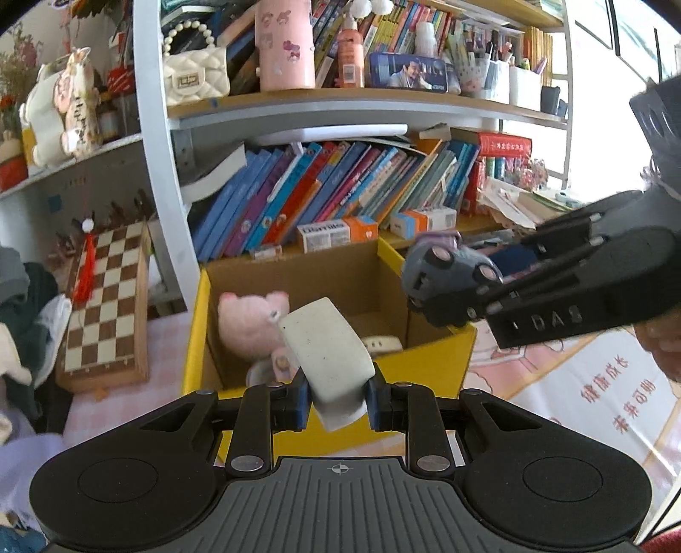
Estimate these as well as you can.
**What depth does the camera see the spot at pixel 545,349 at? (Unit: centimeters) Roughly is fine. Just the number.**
38

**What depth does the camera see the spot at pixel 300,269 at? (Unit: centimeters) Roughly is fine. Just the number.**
41

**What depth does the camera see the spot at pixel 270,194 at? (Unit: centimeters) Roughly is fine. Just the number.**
54

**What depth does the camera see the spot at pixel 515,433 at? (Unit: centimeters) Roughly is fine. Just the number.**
6

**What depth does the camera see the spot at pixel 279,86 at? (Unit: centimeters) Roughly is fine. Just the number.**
39

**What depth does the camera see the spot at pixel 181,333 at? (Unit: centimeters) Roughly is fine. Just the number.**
45

